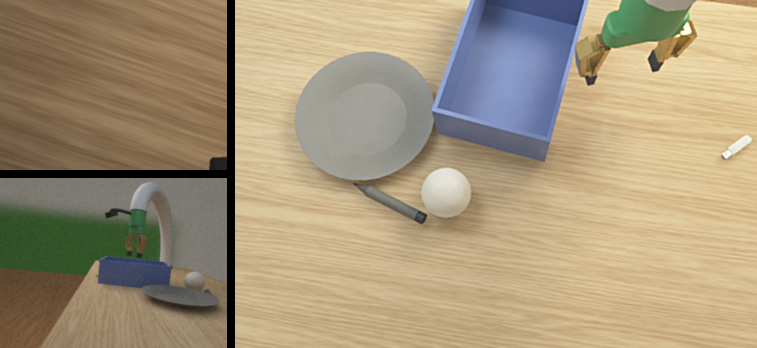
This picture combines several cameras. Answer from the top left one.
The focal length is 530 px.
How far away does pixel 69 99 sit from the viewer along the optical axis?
0.271m

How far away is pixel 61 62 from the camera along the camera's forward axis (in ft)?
0.860

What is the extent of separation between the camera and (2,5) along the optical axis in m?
0.250

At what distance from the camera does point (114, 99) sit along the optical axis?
0.888ft

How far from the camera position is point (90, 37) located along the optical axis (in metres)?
0.256

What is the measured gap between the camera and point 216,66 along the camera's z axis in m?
0.262
